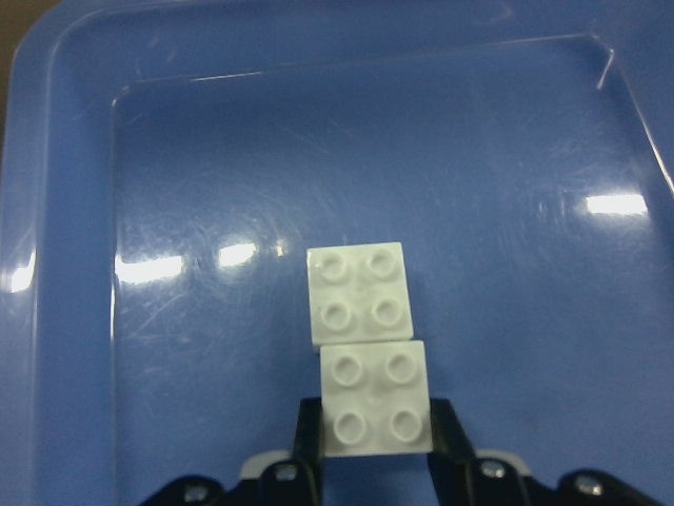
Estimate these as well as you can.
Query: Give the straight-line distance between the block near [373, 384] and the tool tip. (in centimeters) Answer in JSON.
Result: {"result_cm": 2.7}
